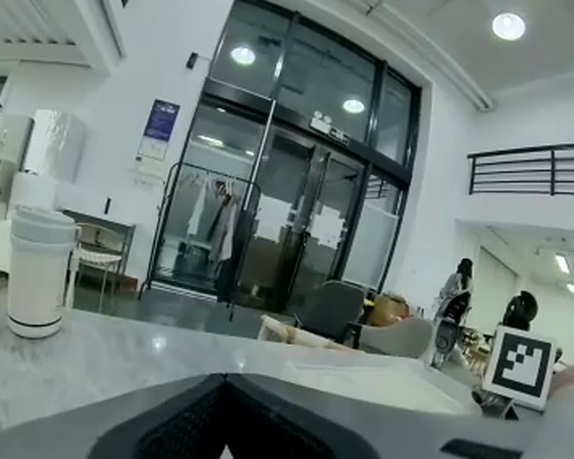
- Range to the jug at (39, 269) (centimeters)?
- 20.2cm
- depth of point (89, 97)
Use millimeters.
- 1948mm
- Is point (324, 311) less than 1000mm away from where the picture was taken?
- No
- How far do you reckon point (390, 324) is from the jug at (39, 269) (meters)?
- 3.643m
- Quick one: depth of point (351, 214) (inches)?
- 144.5in
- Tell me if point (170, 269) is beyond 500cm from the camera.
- No
